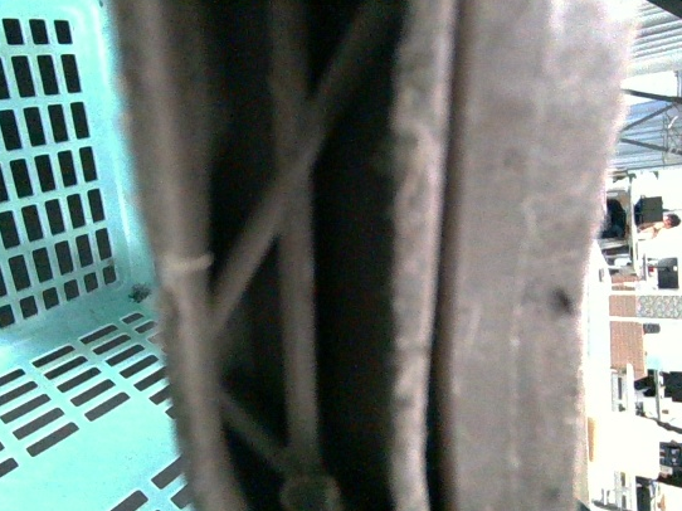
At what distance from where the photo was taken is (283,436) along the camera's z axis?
0.060 metres

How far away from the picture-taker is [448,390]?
55 millimetres

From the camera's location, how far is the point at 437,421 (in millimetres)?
57

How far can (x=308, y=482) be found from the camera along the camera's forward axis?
0.202 feet
